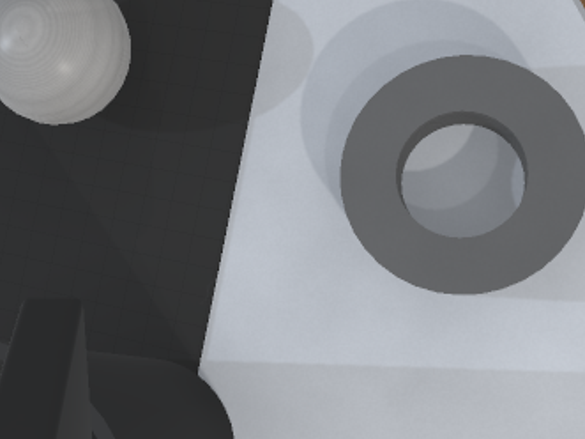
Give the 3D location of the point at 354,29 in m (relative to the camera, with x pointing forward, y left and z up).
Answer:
(0.266, -0.017, 0.054)

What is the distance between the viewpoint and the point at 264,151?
268mm

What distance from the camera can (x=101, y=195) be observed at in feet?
0.903

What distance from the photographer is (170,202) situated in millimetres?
271

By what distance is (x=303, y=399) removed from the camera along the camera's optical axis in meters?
0.260

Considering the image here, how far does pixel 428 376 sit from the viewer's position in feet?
0.835

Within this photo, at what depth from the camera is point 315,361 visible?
10.26 inches

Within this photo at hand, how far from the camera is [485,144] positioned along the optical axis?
0.257 meters

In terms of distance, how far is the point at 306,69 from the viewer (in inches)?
10.53
